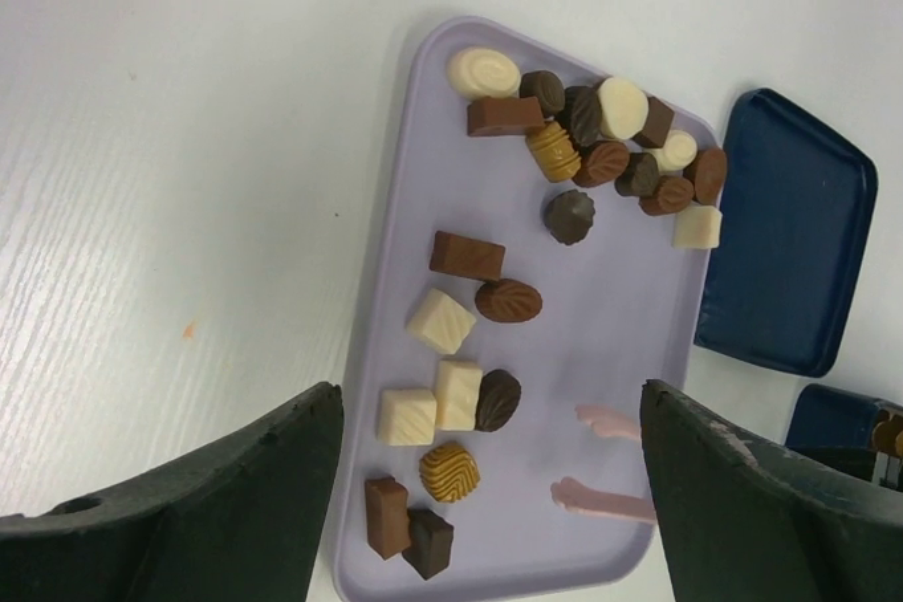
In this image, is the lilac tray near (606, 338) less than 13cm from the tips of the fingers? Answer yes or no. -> No
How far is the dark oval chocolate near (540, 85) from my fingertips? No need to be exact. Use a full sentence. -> From the fingertips, the distance to the dark oval chocolate near (540, 85) comes to 20cm.
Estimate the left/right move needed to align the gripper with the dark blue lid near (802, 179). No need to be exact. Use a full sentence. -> With respect to the gripper tips, the lateral displacement of the dark blue lid is 24cm to the right.
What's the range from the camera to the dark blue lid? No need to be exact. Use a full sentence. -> In camera coordinates, the dark blue lid has a depth of 43cm.
